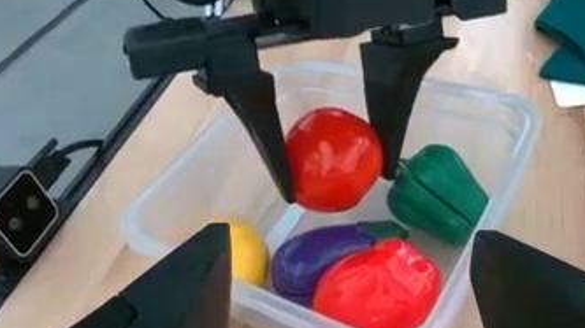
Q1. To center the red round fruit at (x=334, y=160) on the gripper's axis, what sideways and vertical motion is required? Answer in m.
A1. right: 0.010, then down: 0.048

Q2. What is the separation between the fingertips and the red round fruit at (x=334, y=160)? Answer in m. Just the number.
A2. 0.176

